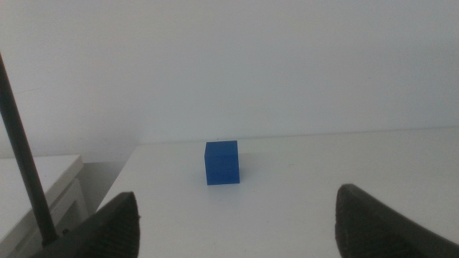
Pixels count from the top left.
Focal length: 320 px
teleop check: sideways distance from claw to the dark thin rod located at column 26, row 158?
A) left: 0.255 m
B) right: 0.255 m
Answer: A
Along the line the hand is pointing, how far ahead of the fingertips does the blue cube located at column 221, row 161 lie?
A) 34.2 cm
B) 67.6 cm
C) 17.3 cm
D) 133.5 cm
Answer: A
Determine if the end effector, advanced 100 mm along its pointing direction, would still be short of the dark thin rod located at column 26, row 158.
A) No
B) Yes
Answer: B
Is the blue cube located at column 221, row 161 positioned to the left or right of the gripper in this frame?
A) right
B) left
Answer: B
